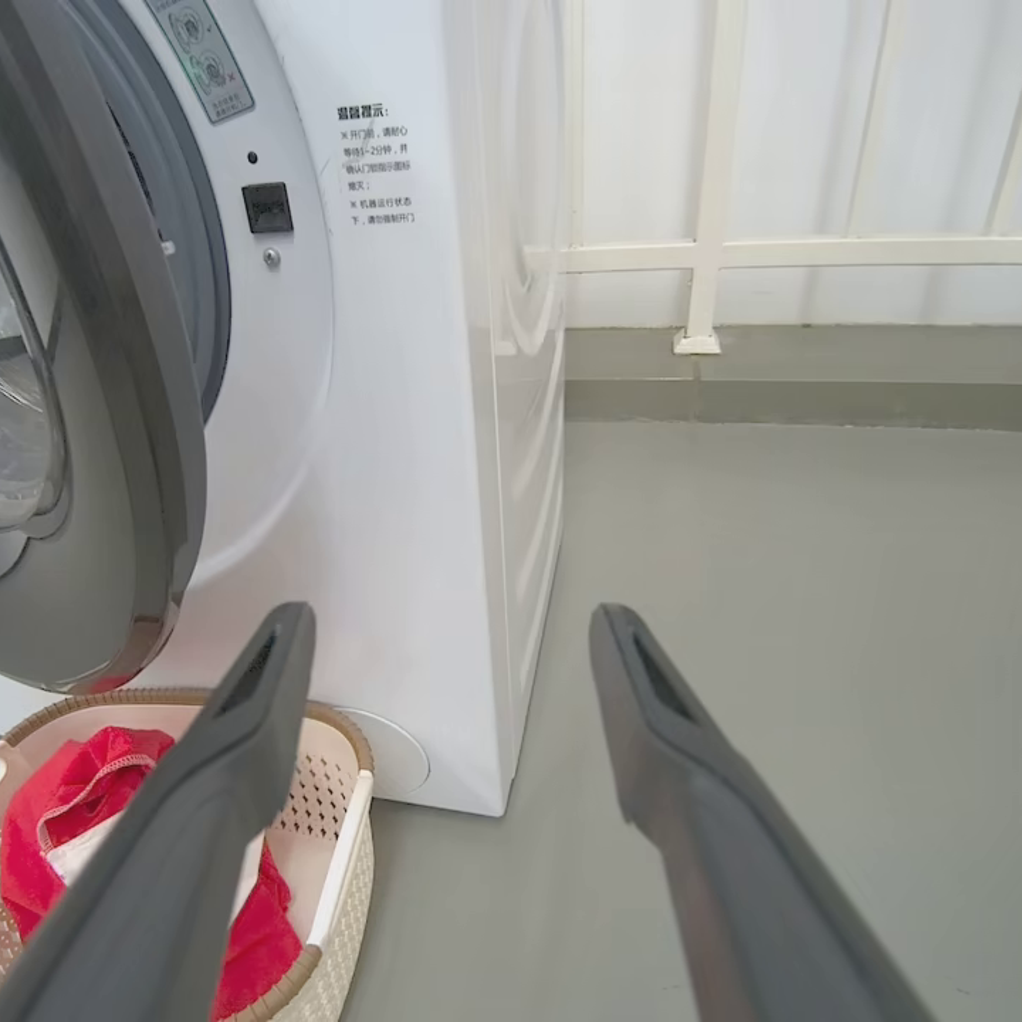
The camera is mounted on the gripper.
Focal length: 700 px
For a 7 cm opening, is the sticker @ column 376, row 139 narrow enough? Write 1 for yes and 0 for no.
1
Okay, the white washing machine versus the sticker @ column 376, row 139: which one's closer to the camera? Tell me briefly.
The sticker is closer.
